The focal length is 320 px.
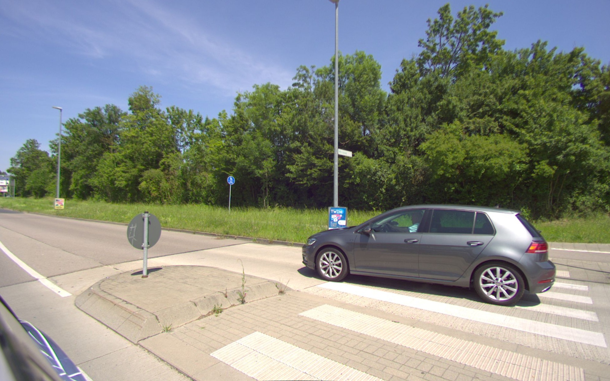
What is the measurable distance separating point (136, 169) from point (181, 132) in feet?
27.0

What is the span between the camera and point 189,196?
34.5 m

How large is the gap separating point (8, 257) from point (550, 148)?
68.2 ft

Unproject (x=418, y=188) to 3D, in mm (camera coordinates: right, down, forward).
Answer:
(7178, -75, 19201)

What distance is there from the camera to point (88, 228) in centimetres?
1695

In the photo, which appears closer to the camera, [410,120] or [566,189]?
[566,189]

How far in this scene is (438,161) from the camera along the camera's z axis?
16713 millimetres

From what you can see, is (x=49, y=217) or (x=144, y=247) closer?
(x=144, y=247)

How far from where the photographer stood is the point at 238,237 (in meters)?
13.0

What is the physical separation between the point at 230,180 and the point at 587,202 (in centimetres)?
2090

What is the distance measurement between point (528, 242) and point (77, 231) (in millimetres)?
17519

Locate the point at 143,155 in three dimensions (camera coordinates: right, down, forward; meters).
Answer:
(-20.81, -4.40, 42.17)

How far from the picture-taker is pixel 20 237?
40.0 feet

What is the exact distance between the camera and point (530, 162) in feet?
53.3

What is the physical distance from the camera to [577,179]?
16021 millimetres

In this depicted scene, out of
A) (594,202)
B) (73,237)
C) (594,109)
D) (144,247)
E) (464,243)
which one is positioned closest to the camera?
(464,243)

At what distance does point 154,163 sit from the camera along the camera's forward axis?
41247 mm

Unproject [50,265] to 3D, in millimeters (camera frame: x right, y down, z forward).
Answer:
(-5811, 1712, 7365)

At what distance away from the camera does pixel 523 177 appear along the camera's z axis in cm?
1607

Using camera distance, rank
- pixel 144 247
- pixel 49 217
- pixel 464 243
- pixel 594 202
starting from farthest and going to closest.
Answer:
pixel 49 217 → pixel 594 202 → pixel 144 247 → pixel 464 243

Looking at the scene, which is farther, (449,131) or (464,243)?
(449,131)

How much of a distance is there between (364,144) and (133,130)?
36.4 meters

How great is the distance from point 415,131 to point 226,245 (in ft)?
49.1
